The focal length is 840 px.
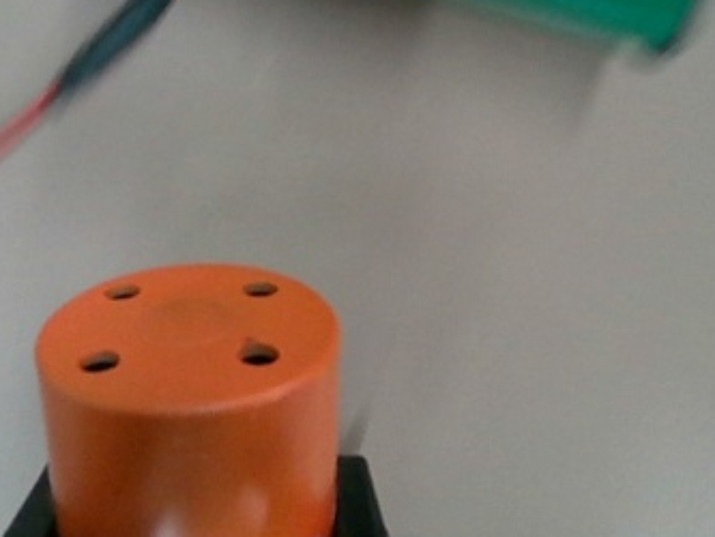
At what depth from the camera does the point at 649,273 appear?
0.346 meters

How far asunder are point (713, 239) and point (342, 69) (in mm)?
168

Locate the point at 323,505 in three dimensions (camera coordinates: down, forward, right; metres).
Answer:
(0.035, 0.129, -0.006)

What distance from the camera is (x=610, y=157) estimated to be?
0.324 meters

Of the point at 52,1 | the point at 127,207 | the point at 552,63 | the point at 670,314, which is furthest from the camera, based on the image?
the point at 670,314

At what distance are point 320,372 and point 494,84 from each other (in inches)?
8.16

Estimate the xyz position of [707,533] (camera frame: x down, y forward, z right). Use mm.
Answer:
(116, 401, 154)

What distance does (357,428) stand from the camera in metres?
0.339

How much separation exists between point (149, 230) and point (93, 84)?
2.17 inches

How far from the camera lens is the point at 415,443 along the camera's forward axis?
1.140ft

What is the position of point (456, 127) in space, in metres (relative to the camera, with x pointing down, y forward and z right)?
(-0.051, 0.304, 0.035)

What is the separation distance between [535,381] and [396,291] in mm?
73

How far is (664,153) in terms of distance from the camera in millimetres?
329

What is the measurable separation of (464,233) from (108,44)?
0.484 ft

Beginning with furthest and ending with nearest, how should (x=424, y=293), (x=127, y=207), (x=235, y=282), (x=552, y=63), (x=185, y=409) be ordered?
1. (x=424, y=293)
2. (x=552, y=63)
3. (x=127, y=207)
4. (x=235, y=282)
5. (x=185, y=409)

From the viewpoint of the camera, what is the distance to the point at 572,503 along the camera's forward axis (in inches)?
14.86

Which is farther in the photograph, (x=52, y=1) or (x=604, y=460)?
(x=604, y=460)

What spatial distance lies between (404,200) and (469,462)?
0.386ft

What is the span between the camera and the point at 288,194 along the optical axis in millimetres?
297

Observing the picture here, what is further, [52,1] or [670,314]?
[670,314]

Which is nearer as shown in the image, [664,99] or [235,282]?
[235,282]

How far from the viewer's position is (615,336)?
1.155 feet

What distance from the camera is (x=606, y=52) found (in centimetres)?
30.8
